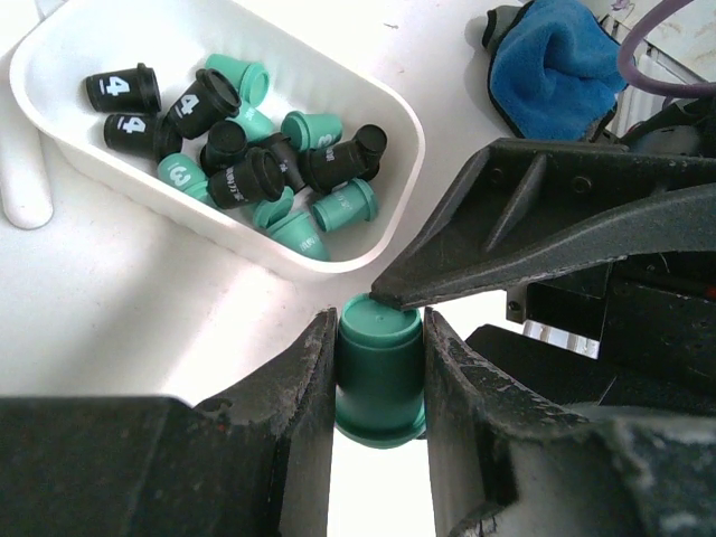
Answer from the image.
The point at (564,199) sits 139 mm from the camera.
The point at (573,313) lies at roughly 194 mm from the camera.
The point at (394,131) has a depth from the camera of 337 mm.
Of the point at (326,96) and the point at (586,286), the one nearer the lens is the point at (586,286).
